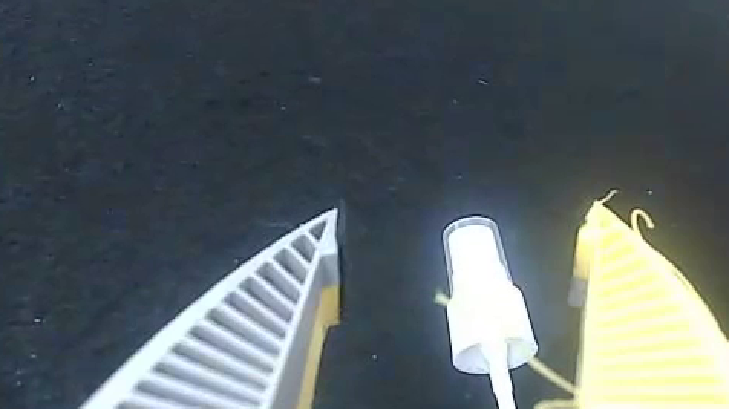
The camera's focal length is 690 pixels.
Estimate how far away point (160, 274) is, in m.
0.203
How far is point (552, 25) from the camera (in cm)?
32.0
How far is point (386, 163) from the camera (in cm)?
24.6
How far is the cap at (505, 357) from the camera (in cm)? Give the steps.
Real size ~ 2.1 cm
Edges: (460, 370), (536, 350)
Apparent size = sqrt((536 - 460)**2 + (370 - 350)**2) = 79 px
Depth = focal length * real size / apparent size = 690 * 2.1 / 79 = 18.3 cm
